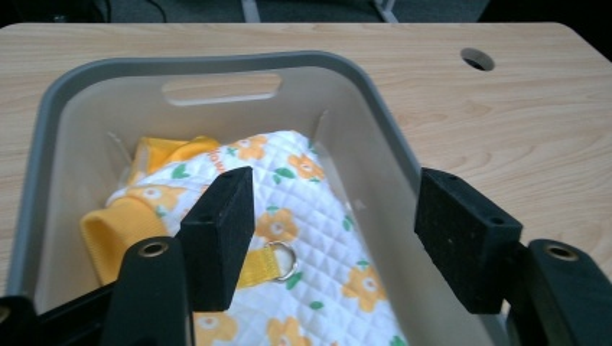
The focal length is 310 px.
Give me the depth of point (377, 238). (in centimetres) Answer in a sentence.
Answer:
Point (377, 238) has a depth from the camera of 22.8 centimetres.
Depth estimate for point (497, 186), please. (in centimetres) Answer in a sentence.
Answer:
The camera is separated from point (497, 186) by 30.6 centimetres.
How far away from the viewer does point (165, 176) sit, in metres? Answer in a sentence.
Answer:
The distance from the camera to point (165, 176) is 0.202 metres.
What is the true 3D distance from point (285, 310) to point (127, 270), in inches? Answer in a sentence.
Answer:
The vector from point (285, 310) to point (127, 270) has a length of 5.3 inches.
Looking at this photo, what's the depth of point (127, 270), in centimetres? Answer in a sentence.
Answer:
Along the camera's viewing axis, point (127, 270) is 6.0 centimetres out.
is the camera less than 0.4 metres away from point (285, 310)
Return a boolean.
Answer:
true
